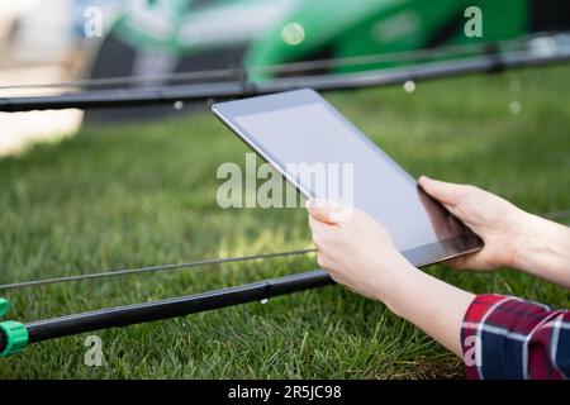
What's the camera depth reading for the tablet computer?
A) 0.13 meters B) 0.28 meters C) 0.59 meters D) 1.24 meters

D

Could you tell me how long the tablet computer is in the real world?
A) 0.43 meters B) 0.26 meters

B

